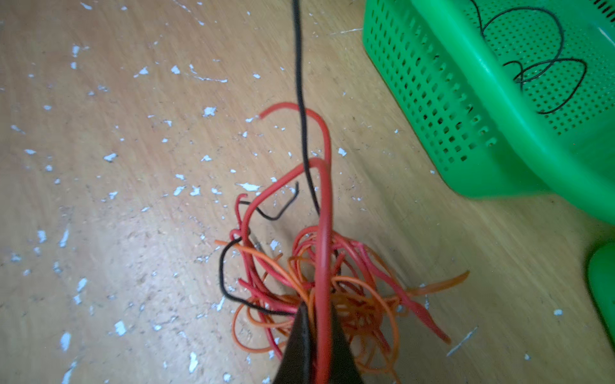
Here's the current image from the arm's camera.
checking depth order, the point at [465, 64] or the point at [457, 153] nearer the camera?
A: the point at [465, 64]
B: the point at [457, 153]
A

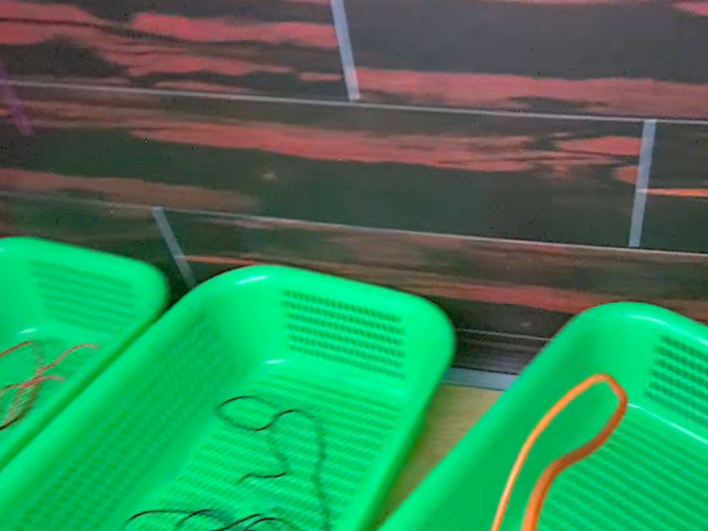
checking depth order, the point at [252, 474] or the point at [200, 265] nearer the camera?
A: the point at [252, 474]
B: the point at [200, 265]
A

